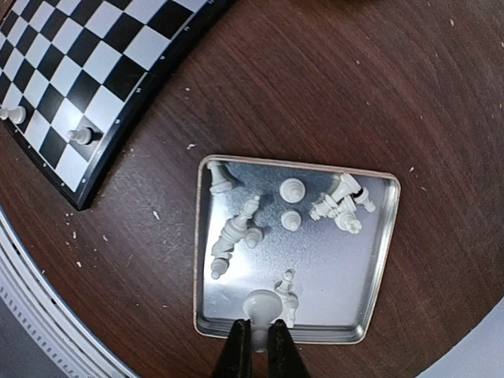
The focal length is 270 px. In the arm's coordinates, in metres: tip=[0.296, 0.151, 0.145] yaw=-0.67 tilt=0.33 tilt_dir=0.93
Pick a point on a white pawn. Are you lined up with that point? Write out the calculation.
White pawn: at (221, 185)
Spot straight below the gripper: (260, 330)
Gap right in the picture ≈ -0.029 m
Gap up in the picture ≈ 0.047 m
Picture right, in the arm's axes = (cos(yaw), sin(yaw)) = (cos(-0.67), sin(-0.67)) = (0.784, -0.621)
Picture up, in the arm's axes = (-sin(yaw), cos(yaw)) = (0.621, 0.784)
Move = gap right × picture right + gap up × picture up = -0.029 × (0.784, -0.621) + 0.047 × (0.621, 0.784) = (0.006, 0.055) m
Goal = tip + move = (0.296, 0.151) + (0.006, 0.055) = (0.302, 0.206) m
Distance to move = √(0.006² + 0.055²) = 0.055 m
Lined up (within 0.02 m)? 0.055 ≥ 0.02, so no
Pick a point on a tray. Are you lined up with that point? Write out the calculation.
Tray: at (339, 265)
Spot straight below the gripper: (260, 330)
Gap right in the picture ≈ 0.070 m
Gap up in the picture ≈ -0.029 m (as if seen from straight overhead; perspective puts the point's pixel above the landing spot)
Picture right, in the arm's axes = (cos(yaw), sin(yaw)) = (cos(-0.67), sin(-0.67)) = (0.784, -0.621)
Picture up, in the arm's axes = (-sin(yaw), cos(yaw)) = (0.621, 0.784)
Move = gap right × picture right + gap up × picture up = 0.070 × (0.784, -0.621) + (-0.029) × (0.621, 0.784) = (0.037, -0.066) m
Goal = tip + move = (0.296, 0.151) + (0.037, -0.066) = (0.333, 0.085) m
Distance to move = √(0.037² + (-0.066)²) = 0.076 m
Lined up (within 0.02 m)? 0.076 ≥ 0.02, so no
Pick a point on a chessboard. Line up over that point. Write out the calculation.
Chessboard: at (84, 63)
Spot straight below the gripper: (260, 330)
Gap right in the picture ≈ -0.159 m
Gap up in the picture ≈ 0.161 m
Picture right, in the arm's axes = (cos(yaw), sin(yaw)) = (cos(-0.67), sin(-0.67)) = (0.784, -0.621)
Picture up, in the arm's axes = (-sin(yaw), cos(yaw)) = (0.621, 0.784)
Move = gap right × picture right + gap up × picture up = -0.159 × (0.784, -0.621) + 0.161 × (0.621, 0.784) = (-0.025, 0.225) m
Goal = tip + move = (0.296, 0.151) + (-0.025, 0.225) = (0.271, 0.376) m
Distance to move = √((-0.025)² + 0.225²) = 0.226 m
Lined up to begin with (within 0.02 m)? 0.226 ≥ 0.02, so no
